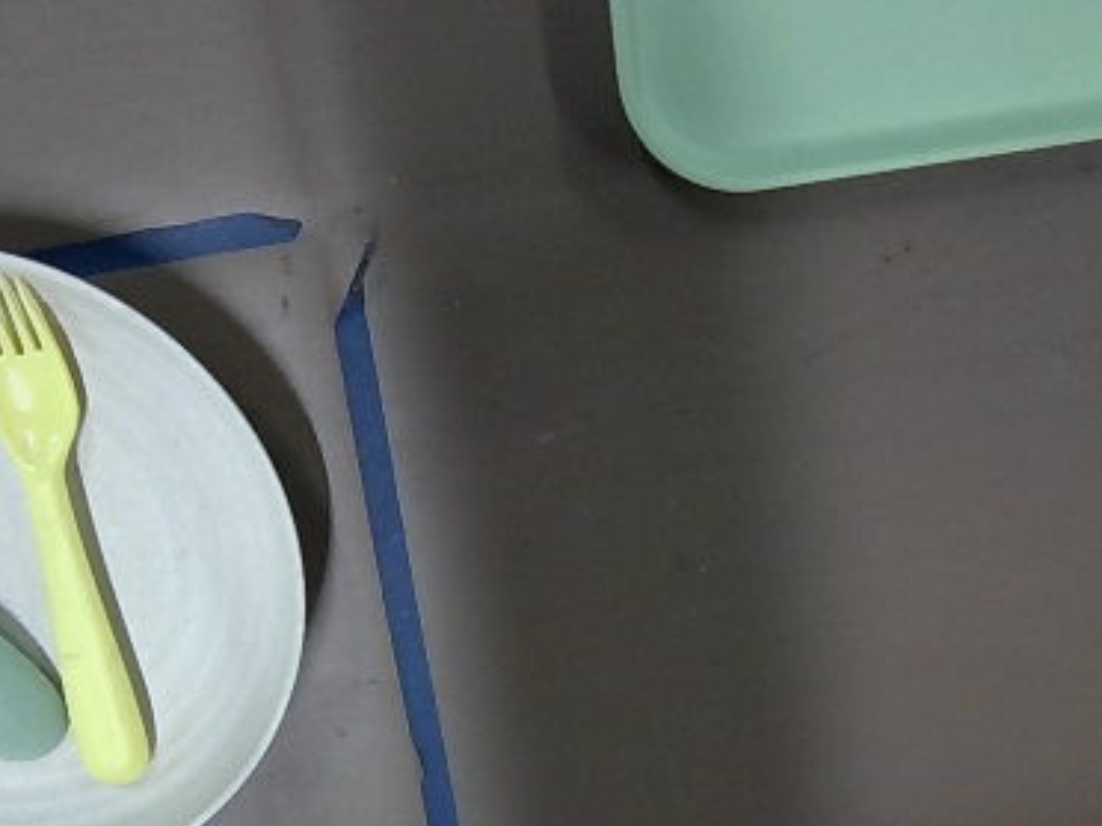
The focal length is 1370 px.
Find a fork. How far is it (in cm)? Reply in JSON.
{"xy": [34, 401], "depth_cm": 39.5}
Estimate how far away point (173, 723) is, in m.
0.436
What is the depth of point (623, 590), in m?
0.430
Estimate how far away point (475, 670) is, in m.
0.438
